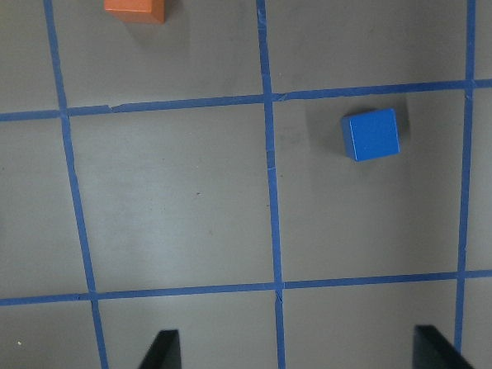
[request] Q: lateral offset of the blue block at 369,132 from the end effector's fingertips. (in millimetres) Format: JSON Positive means left.
[reply] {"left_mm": -99}
[request] Tool tip moves 190 millimeters along its heading. Still short of the blue block at 369,132 afterwards? Format: JSON
[reply] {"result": true}
